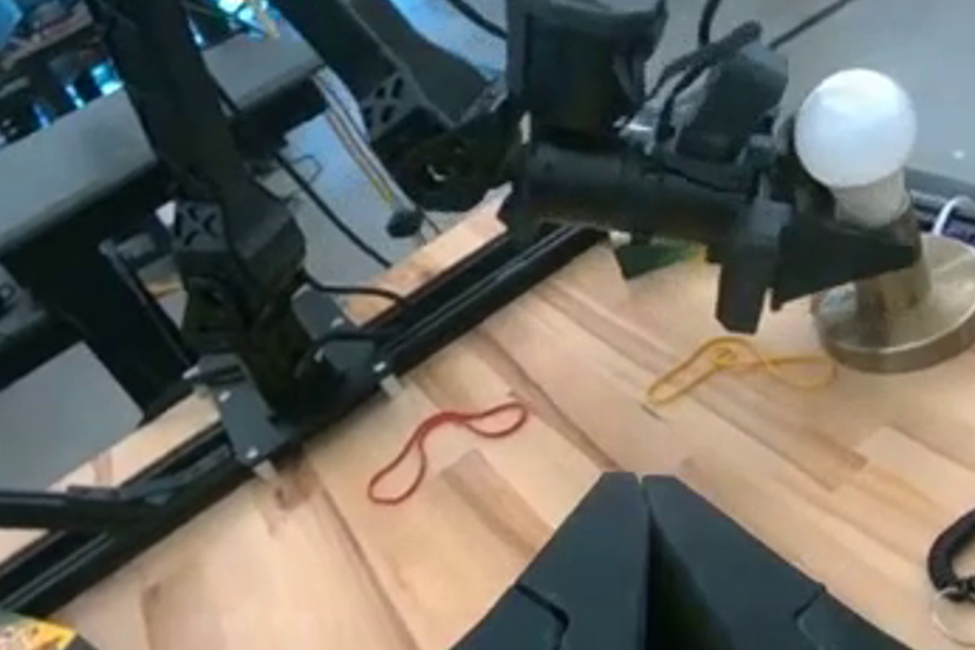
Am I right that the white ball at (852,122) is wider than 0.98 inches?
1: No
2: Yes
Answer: 2: Yes
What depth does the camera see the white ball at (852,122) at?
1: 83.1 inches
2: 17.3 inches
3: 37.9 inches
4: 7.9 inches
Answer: 2: 17.3 inches
